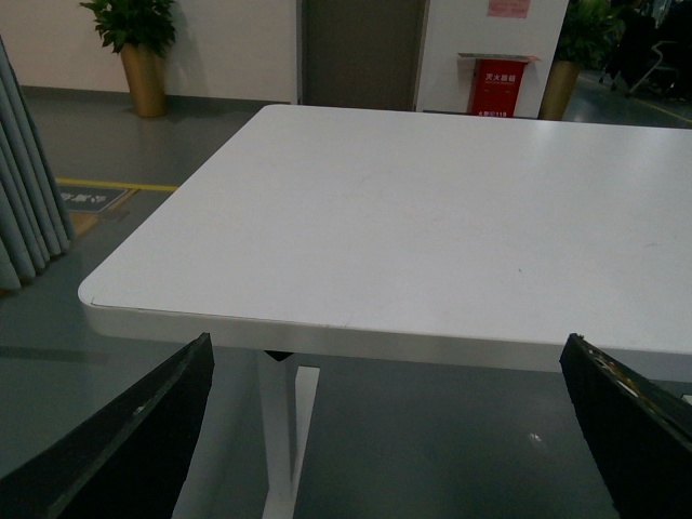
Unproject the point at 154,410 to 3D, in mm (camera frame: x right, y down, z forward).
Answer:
(-33, 25, 75)

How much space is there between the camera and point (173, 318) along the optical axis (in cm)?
28.0

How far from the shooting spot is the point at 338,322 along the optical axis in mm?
277

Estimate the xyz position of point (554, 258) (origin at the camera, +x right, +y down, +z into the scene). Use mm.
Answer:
(176, -6, 362)

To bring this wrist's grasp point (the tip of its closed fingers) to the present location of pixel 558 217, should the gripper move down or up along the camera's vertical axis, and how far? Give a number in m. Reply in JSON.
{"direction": "up", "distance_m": 0.070}

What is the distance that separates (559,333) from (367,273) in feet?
0.454

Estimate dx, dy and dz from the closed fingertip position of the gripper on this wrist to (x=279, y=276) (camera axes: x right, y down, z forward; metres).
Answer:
(-0.058, -0.014, 0.220)

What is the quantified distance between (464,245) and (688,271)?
0.184 metres

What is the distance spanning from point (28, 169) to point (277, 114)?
1.188 m

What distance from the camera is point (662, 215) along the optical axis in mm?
453

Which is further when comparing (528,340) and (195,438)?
(528,340)

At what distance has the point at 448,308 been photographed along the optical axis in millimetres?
295

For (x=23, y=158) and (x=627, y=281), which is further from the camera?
(x=23, y=158)

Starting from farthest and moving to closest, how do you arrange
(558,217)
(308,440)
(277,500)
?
(308,440) → (277,500) → (558,217)

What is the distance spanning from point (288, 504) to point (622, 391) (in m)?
0.822

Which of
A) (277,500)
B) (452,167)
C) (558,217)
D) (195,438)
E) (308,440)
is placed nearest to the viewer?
(195,438)

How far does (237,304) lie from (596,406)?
0.779 feet

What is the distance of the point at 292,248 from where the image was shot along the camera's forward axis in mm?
359

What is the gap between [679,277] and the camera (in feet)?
1.136

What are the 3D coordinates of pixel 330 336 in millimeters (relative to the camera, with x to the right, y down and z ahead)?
(-10, 46, 278)

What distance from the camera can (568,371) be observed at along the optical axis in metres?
0.098

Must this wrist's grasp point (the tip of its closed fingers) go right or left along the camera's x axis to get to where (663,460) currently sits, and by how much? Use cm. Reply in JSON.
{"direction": "right", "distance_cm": 4.5}

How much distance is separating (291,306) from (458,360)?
0.380 ft

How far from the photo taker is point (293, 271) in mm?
328

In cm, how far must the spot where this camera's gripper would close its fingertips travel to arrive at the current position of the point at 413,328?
17.9

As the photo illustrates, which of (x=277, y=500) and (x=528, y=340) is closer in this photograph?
(x=528, y=340)

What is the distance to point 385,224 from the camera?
40.5cm
